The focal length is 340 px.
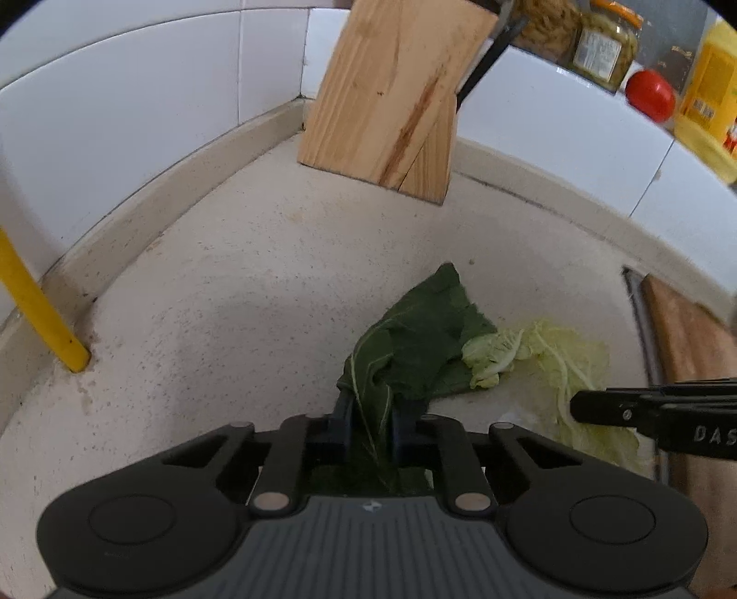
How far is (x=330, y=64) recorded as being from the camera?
0.762 feet

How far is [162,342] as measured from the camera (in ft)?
0.587

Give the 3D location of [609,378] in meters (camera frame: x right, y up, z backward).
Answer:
(0.184, -0.046, -0.218)

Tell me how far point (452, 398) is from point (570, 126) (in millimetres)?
322

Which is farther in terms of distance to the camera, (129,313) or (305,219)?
(305,219)

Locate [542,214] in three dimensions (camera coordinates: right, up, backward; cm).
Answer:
(19.5, 12.0, -34.7)

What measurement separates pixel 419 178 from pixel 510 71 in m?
0.166

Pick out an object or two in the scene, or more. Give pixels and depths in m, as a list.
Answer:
- dark green leaf (415, 341): 0.174 m
- slanted wooden knife block (387, 97): 0.246 m
- speckled beige stone counter (231, 300): 0.207 m

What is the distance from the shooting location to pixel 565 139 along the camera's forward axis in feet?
0.983

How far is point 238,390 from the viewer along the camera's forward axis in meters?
0.172

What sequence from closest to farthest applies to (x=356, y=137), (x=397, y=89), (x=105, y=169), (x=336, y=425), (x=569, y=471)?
(x=569, y=471) → (x=336, y=425) → (x=105, y=169) → (x=397, y=89) → (x=356, y=137)

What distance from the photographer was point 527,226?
0.323m

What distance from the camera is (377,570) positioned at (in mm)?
43

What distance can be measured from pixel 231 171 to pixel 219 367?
21.0 centimetres

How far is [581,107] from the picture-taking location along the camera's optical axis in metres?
0.265

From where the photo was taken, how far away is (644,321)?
262mm

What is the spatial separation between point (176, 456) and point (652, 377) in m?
0.327
